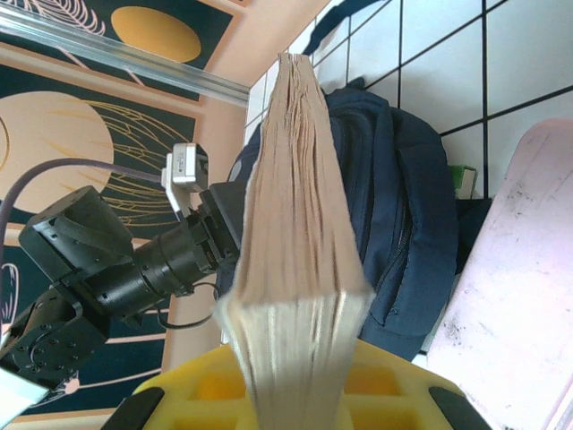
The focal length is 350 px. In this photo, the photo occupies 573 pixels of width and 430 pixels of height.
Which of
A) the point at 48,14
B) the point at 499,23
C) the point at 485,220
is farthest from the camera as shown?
the point at 48,14

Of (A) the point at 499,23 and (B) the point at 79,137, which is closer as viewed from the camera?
(A) the point at 499,23

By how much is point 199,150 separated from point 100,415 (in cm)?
64.6

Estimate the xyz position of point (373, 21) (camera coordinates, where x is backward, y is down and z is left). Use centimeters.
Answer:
(-45.4, -25.5, -11.3)

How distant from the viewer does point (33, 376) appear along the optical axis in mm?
294

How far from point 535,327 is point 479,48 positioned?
0.237m

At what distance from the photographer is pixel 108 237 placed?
28.4cm

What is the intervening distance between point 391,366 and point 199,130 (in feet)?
2.829

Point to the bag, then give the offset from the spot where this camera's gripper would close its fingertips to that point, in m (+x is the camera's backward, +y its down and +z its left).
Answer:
(399, 207), offset (-0.180, -0.043, -0.086)

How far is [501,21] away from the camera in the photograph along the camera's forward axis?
0.294m

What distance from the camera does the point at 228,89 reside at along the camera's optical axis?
2.902 ft

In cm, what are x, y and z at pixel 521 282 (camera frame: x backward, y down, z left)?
(-22.8, 4.1, -15.3)

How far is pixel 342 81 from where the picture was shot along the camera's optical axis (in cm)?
50.0

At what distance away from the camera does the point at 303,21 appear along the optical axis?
25.19 inches

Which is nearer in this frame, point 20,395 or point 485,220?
point 485,220

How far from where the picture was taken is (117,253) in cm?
28.4

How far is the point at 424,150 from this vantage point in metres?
0.287

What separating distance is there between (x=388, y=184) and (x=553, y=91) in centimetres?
13.1
